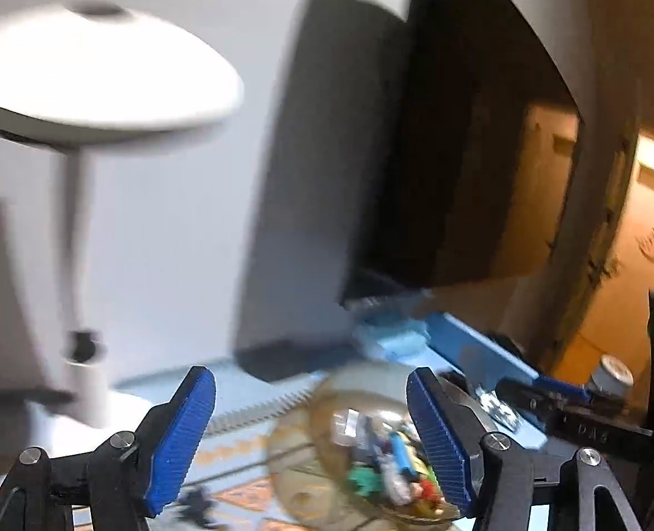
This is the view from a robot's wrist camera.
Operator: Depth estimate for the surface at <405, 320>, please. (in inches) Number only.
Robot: 24.2
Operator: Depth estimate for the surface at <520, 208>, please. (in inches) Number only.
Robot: 26.1
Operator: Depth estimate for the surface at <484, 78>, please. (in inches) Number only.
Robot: 16.5
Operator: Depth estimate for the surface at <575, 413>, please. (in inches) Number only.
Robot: 5.8
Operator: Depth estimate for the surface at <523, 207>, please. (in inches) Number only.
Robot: 26.8
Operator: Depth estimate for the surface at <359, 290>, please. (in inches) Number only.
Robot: 16.8
